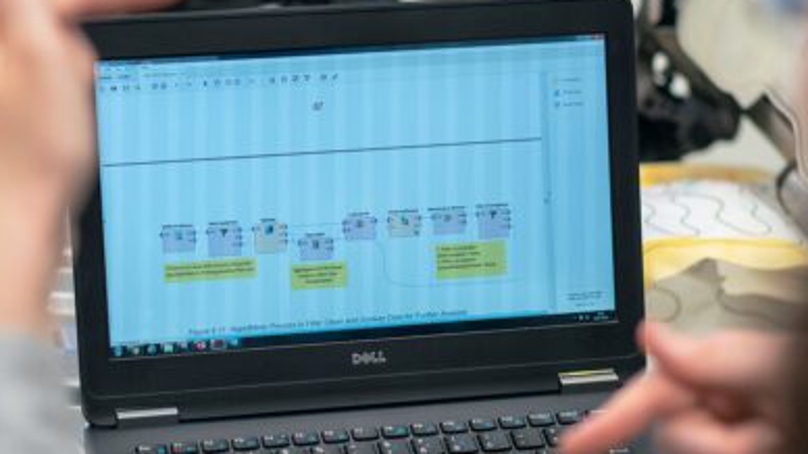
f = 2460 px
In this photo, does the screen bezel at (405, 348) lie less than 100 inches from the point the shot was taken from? Yep
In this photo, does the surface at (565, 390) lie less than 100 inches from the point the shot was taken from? Yep
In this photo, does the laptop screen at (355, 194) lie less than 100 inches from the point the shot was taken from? Yep
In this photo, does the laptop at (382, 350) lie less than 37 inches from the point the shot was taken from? Nope
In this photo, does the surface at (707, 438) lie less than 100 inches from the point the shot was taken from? Yep
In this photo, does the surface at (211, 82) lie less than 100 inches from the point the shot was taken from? Yep
